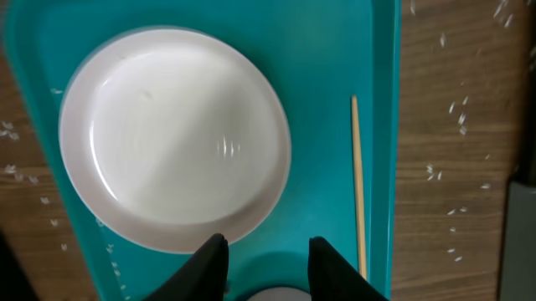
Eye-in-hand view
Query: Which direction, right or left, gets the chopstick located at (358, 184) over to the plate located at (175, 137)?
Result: left
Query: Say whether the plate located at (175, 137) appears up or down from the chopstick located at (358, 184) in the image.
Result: up
